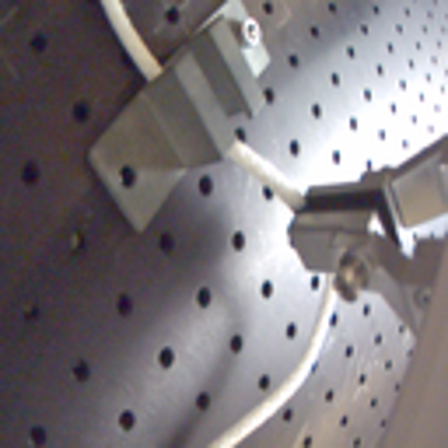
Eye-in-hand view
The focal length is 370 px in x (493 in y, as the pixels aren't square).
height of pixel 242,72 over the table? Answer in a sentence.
Its height is 0.029 m.
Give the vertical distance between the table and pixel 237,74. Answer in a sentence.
It's 0.029 m up.
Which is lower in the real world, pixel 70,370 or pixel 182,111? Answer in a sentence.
Pixel 70,370 is lower.
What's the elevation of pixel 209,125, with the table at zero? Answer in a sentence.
Its height is 0.029 m.
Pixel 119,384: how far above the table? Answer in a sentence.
It's 0.000 m up.
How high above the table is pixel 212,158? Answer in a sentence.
Its height is 0.023 m.
